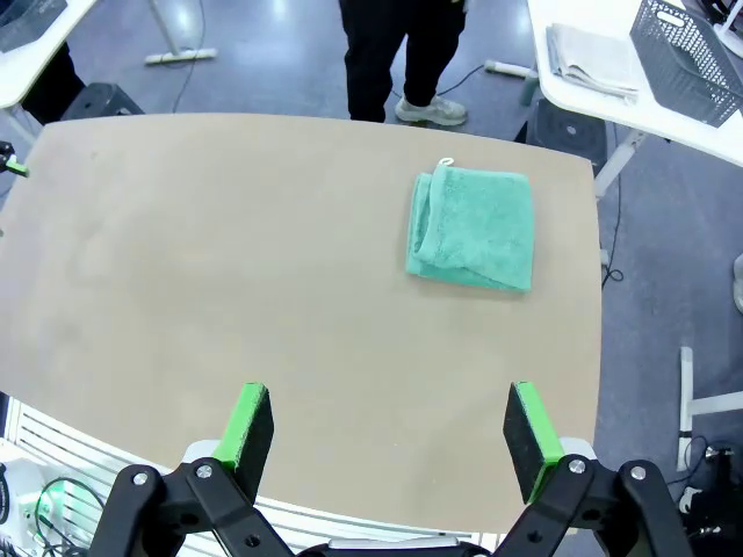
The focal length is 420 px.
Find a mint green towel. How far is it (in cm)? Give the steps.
Location: (470, 229)
Endpoints: (410, 219), (533, 234)
Apparent size = √((533 - 410)² + (234 - 219)²) = 124 px
Physical size ≈ 17.7 cm
Distance from the camera = focal length × physical size / apparent size = 420 × 17.7 / 124 = 60.0 cm
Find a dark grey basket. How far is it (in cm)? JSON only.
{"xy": [692, 76], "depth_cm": 57.9}
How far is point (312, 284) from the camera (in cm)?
58.4
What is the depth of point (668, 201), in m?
1.61
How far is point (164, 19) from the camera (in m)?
1.72
